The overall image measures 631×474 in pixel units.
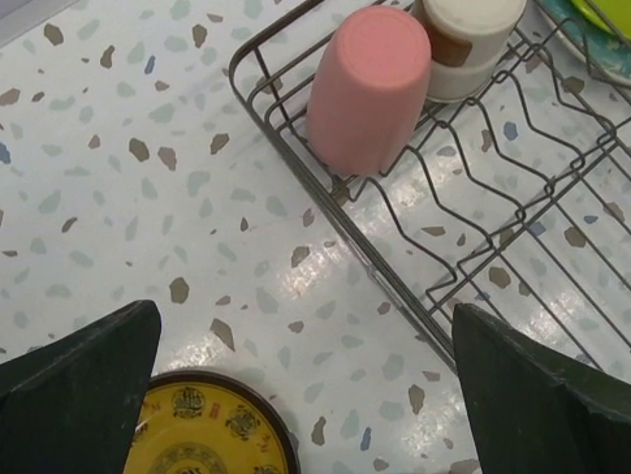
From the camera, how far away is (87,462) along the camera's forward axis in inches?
4.17

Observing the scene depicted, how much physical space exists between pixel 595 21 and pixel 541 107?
78 mm

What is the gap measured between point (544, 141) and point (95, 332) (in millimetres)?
388

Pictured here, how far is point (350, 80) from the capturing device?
0.273m

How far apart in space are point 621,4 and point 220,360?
433 millimetres

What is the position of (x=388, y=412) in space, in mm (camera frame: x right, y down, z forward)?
(53, 126, 366)

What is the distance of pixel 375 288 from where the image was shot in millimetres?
380

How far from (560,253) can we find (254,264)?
9.36 inches

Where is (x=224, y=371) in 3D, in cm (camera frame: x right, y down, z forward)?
(-6.5, 9.6, 36.6)

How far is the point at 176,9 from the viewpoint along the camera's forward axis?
41.1 cm

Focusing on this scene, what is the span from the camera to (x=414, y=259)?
38.5cm

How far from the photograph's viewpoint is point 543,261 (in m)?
0.389

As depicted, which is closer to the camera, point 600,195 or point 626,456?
point 626,456

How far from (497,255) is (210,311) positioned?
22.2 centimetres

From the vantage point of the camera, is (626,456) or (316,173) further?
(316,173)

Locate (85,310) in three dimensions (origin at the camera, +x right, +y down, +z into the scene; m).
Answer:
(-0.165, 0.053, 0.369)

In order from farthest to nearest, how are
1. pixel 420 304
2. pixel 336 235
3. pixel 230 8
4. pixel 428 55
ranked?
pixel 230 8 → pixel 336 235 → pixel 420 304 → pixel 428 55

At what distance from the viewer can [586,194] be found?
1.311ft

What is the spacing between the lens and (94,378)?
0.356ft

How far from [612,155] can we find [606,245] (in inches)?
2.98

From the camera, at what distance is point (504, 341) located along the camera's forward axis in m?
0.108

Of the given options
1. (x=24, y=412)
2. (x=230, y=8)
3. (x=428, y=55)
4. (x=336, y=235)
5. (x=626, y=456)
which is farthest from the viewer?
(x=230, y=8)

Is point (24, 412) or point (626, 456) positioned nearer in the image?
point (626, 456)
